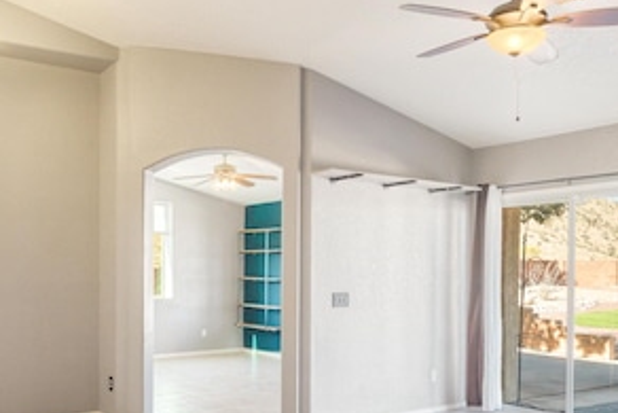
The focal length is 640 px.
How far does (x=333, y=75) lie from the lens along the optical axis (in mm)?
6070

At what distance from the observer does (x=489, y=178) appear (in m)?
7.26

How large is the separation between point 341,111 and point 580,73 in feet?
6.79

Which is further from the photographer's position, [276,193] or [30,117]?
[276,193]

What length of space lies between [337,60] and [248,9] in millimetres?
1049

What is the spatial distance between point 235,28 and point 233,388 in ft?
15.1

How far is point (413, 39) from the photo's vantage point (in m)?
5.19

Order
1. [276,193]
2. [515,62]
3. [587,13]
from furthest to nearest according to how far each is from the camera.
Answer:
[276,193]
[515,62]
[587,13]

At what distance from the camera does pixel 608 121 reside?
623 centimetres

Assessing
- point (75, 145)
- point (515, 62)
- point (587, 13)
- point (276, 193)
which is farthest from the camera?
point (276, 193)

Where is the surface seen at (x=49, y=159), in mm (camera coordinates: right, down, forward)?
(-2493, -432, 6103)

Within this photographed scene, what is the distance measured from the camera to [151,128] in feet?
19.5

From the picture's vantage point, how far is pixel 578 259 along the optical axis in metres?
6.53

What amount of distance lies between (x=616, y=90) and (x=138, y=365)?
15.9 ft

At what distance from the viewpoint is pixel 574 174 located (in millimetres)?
6485

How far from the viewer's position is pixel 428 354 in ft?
22.0

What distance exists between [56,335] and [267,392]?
9.16 ft

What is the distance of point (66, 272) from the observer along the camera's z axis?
6095 millimetres

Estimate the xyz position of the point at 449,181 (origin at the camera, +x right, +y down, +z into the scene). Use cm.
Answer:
(154, -26, 714)

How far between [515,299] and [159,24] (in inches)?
184

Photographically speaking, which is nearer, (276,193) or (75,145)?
(75,145)

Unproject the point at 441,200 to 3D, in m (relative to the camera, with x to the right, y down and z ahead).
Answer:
(1.43, -0.05, 7.00)

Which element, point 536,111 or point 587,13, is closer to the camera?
point 587,13
